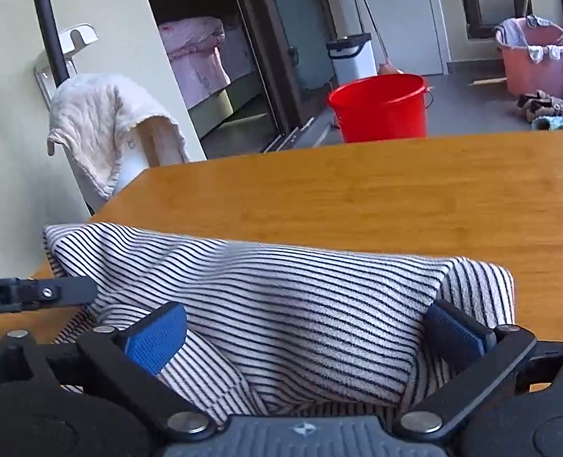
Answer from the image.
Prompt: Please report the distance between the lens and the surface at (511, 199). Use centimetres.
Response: 26.1 centimetres.

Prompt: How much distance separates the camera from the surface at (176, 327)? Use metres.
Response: 0.126 metres.

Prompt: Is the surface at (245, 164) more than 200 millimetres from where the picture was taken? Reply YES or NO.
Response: YES.

